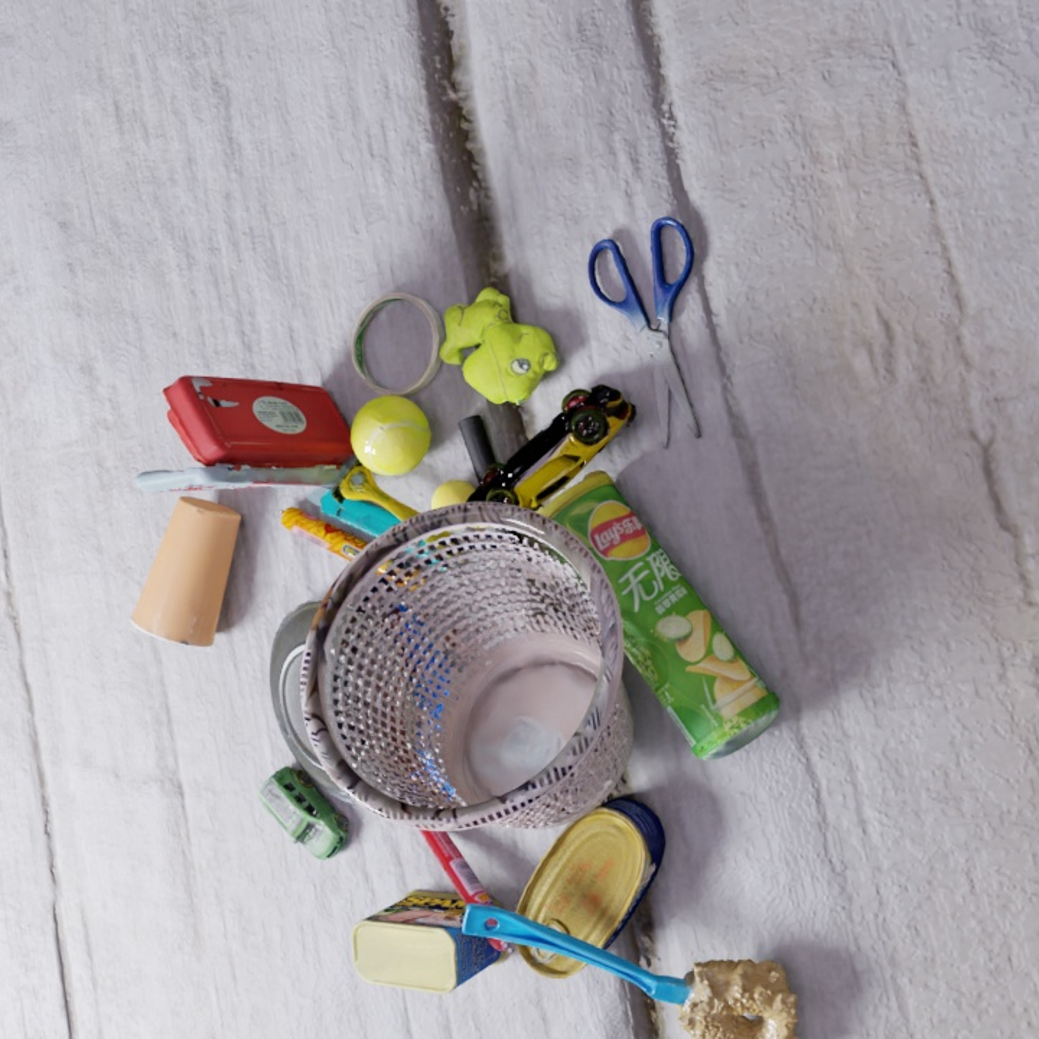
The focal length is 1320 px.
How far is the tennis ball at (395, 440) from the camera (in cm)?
108.2
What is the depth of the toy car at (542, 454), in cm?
100.2
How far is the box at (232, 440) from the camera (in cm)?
107.7
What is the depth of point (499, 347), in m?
1.032
